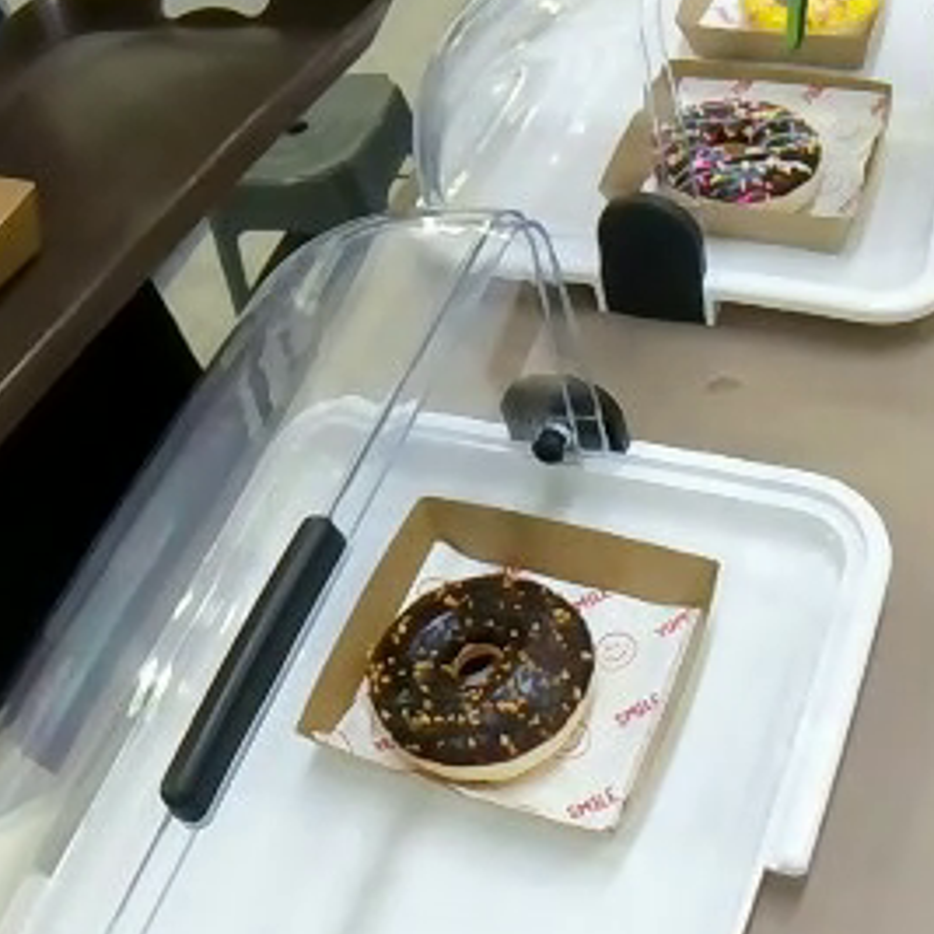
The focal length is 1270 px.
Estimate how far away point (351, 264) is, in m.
0.443
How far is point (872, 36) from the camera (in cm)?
71.8
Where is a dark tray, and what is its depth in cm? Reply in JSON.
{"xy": [110, 99], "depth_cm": 61.6}
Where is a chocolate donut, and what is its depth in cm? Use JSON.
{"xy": [480, 676], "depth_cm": 51.3}
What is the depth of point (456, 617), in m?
0.533
